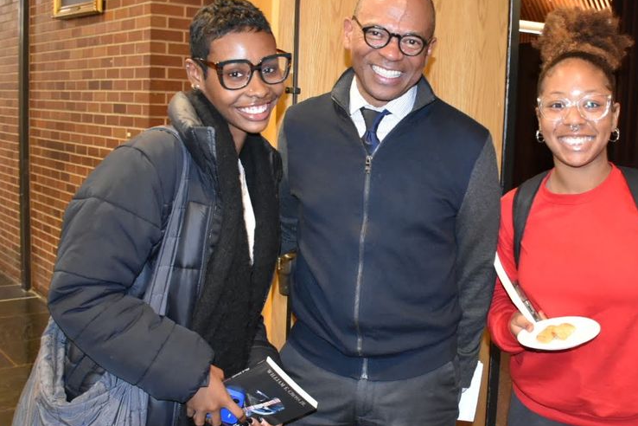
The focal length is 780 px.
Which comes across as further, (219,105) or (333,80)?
(333,80)

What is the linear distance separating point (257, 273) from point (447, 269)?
1.61ft

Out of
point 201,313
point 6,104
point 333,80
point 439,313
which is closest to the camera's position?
point 201,313

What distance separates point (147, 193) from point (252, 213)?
334 mm

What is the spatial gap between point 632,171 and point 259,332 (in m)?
1.00

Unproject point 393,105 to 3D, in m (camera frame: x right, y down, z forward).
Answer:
(0.19, -0.27, 1.95)

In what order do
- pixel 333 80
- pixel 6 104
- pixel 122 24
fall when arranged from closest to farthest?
pixel 333 80 → pixel 122 24 → pixel 6 104

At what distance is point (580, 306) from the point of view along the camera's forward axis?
5.85ft

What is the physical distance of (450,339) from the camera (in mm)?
1967

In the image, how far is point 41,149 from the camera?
618cm

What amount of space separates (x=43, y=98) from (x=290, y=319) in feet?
13.8

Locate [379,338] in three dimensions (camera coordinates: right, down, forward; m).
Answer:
(0.15, 0.30, 1.87)

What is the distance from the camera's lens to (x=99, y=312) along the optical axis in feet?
4.85

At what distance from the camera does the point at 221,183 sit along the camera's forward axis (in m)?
1.61

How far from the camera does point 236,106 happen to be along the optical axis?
1681mm

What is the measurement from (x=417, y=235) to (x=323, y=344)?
359 millimetres

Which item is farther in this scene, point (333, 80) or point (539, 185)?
point (333, 80)

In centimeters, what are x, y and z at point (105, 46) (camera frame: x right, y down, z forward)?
(-137, -107, 505)

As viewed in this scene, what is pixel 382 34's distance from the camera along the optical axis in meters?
1.86

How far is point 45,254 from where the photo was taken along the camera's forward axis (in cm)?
628

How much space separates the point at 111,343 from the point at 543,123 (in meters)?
1.11

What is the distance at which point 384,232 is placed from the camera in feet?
6.11
